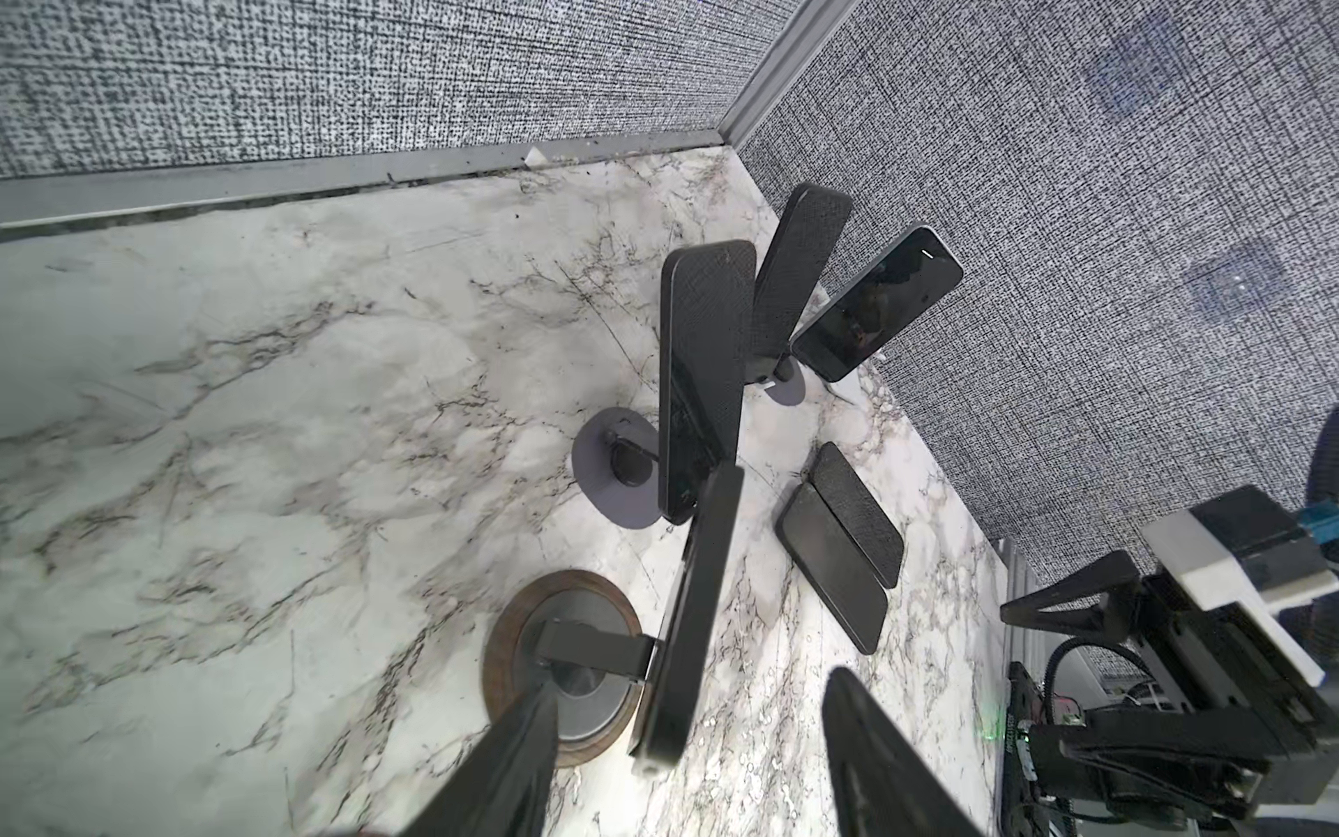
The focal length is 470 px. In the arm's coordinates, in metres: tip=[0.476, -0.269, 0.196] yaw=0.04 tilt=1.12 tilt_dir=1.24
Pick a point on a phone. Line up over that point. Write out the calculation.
Phone: pixel (689, 616)
Where the gripper would land: (677, 700)
Gap right in the image ≈ 0.003 m
Gap up in the image ≈ 0.016 m
Image right, in the arm's axes = (cos(yaw), sin(yaw)) = (cos(0.04), sin(0.04)) = (0.999, 0.040)
Image up, in the arm's axes = (-sin(yaw), cos(yaw)) = (-0.040, 0.999)
Move = gap right × image right + gap up × image up = 0.003 × (0.999, 0.040) + 0.016 × (-0.040, 0.999) = (0.002, 0.016) m
Goal = tip + move = (0.476, -0.269) + (0.002, 0.016) = (0.478, -0.253) m
Distance to move = √(0.002² + 0.016²) = 0.016 m
Lined up before the move (within 0.02 m)? 0.016 < 0.02, so yes
